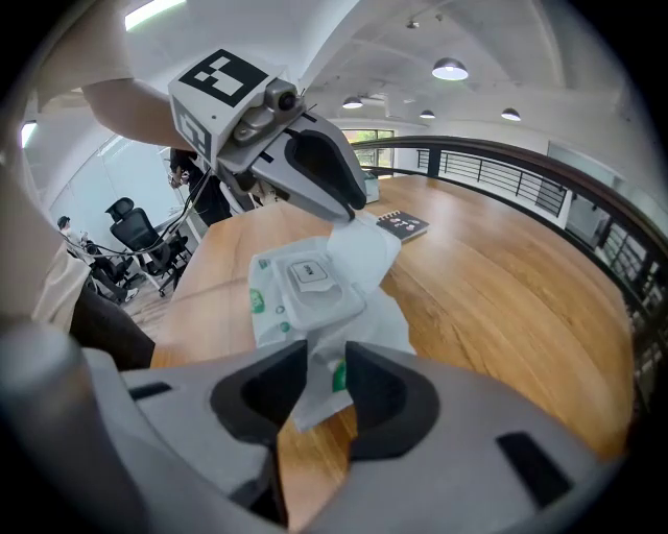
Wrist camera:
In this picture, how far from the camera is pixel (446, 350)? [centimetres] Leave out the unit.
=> 11.2
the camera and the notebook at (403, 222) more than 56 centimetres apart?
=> No.
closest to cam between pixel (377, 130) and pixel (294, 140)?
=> pixel (294, 140)
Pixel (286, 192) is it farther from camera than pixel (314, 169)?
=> No.
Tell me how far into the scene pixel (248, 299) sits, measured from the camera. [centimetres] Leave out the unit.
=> 20.8
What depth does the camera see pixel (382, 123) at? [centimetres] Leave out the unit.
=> 433.3
